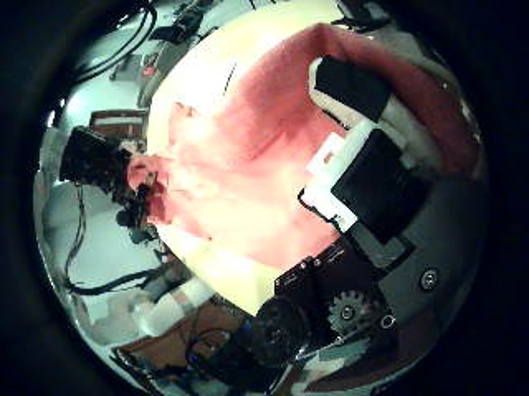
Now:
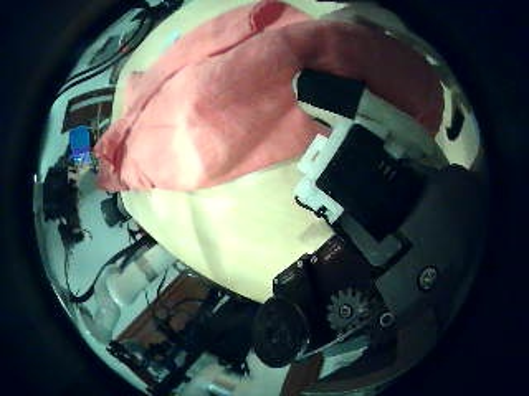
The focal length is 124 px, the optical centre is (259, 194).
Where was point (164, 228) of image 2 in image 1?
[214, 270]
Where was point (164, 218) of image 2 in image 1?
[218, 263]
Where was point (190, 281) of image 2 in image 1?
[212, 307]
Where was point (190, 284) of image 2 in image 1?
[212, 311]
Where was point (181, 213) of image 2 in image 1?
[245, 265]
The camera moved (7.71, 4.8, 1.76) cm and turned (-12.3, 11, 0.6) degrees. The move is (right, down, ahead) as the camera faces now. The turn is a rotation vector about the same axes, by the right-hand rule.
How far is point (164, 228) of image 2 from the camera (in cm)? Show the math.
Match in image 1: (214, 270)
Lens distortion: too large to triangulate
Depth ≈ 26.2 cm
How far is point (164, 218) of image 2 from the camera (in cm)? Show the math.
Match in image 1: (218, 263)
Lens distortion: too large to triangulate
Depth ≈ 24.0 cm
